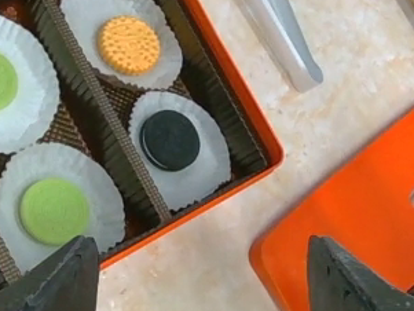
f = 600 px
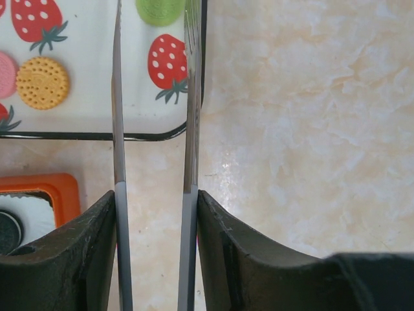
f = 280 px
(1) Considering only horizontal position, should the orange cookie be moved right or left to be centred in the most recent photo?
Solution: right
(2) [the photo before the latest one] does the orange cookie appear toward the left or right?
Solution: left
